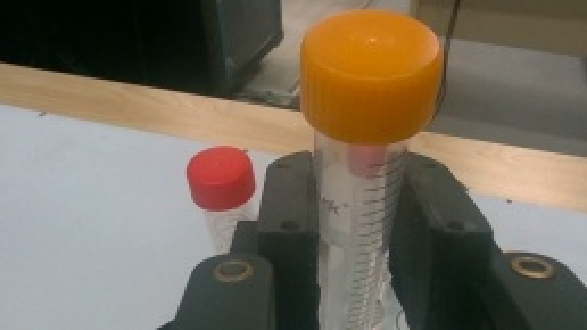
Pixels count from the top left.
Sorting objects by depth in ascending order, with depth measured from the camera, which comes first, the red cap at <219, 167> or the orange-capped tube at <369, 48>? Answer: the orange-capped tube
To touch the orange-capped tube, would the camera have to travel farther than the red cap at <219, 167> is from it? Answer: no
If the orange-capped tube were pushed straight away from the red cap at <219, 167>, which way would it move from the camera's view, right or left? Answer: right
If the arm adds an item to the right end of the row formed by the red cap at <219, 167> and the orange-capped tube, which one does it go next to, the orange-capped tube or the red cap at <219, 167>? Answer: the orange-capped tube
